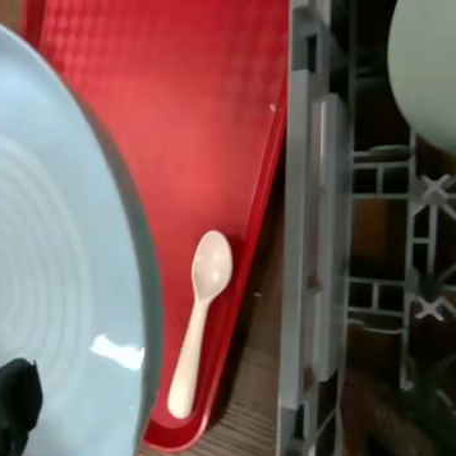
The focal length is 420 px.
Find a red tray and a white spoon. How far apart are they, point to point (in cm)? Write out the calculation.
Red tray: pixel (171, 64), depth ≈ 34.3 cm
White spoon: pixel (211, 270), depth ≈ 31.7 cm
Difference across the image ≈ 17.1 cm
Depth difference = 34.3 - 31.7 = 2.6 cm
Straight-line distance = sqrt(difference across the image^2 + depth difference^2) = sqrt(17.1^2 + 2.6^2) = 17.3 cm
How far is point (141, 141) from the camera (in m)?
0.361
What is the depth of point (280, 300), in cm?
30.2
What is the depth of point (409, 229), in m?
0.242
